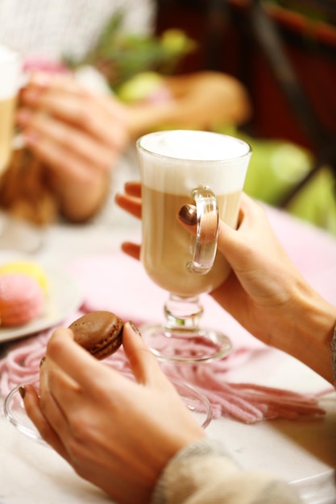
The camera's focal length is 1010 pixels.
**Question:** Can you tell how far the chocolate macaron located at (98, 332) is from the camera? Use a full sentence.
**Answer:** The camera sees the chocolate macaron located at (98, 332) at a depth of 62.8 cm.

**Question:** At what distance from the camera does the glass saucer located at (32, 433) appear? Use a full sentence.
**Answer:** The estimated depth of the glass saucer located at (32, 433) from the camera is 63.1 cm.

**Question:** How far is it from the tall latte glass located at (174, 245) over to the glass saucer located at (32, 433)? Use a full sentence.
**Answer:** The actual distance between the tall latte glass located at (174, 245) and the glass saucer located at (32, 433) is close to 16.9 cm.

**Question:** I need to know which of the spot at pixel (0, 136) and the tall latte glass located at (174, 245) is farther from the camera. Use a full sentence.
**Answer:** Between the spot at pixel (0, 136) and the tall latte glass located at (174, 245), the greater distance from the camera belongs to the spot at pixel (0, 136).

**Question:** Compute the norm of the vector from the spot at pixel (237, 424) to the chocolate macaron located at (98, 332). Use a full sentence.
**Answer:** The chocolate macaron located at (98, 332) lies at a distance from the spot at pixel (237, 424) of about 11.8 cm.

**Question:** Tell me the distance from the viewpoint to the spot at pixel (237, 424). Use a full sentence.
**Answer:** From the lens, the spot at pixel (237, 424) is about 67.1 cm away.

